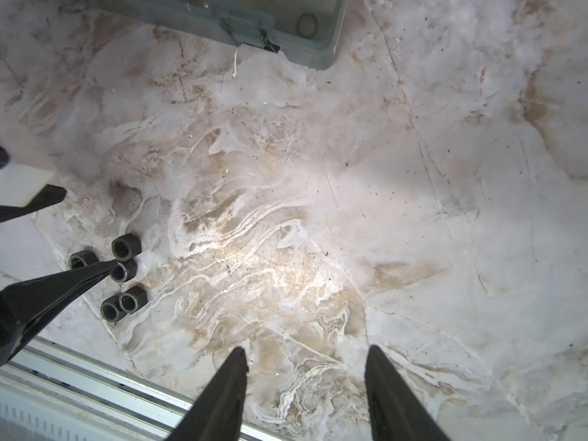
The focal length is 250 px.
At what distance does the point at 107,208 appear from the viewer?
24.2 centimetres

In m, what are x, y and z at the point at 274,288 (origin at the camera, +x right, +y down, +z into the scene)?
(-0.017, 0.057, 0.224)

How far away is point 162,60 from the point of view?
0.666ft

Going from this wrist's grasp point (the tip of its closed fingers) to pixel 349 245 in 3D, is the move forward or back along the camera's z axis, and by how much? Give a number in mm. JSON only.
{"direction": "forward", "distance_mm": 108}

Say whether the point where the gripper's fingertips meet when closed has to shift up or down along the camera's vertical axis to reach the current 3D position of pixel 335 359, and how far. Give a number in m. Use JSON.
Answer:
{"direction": "down", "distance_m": 0.069}

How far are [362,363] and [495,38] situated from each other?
0.826 ft

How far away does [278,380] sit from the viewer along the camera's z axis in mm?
243

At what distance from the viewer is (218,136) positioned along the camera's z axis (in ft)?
0.677

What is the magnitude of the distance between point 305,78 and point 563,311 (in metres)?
0.257

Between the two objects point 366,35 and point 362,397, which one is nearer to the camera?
point 366,35

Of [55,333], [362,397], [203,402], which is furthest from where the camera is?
[55,333]

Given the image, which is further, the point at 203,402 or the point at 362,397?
the point at 362,397

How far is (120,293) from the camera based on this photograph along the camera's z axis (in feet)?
0.852

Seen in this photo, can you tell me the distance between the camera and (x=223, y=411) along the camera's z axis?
0.229ft

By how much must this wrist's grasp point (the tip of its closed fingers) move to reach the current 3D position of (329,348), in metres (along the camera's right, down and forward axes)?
(0.029, 0.060, 0.130)

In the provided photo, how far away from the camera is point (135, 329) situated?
10.45 inches

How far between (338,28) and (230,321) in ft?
0.763

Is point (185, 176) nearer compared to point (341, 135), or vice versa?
point (341, 135)

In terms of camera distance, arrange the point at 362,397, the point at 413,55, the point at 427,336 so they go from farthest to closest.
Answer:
the point at 362,397, the point at 427,336, the point at 413,55

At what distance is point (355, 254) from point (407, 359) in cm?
10.0

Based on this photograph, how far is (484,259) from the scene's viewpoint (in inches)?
7.20

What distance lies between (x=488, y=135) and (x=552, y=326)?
148 millimetres

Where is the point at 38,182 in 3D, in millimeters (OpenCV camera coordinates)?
(-123, -17, 126)

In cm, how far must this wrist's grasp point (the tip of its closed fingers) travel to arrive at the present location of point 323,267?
11.9

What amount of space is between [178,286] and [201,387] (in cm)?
10.6

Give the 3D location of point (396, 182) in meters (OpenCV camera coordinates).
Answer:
(0.079, -0.027, 0.185)

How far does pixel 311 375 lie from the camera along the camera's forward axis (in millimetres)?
234
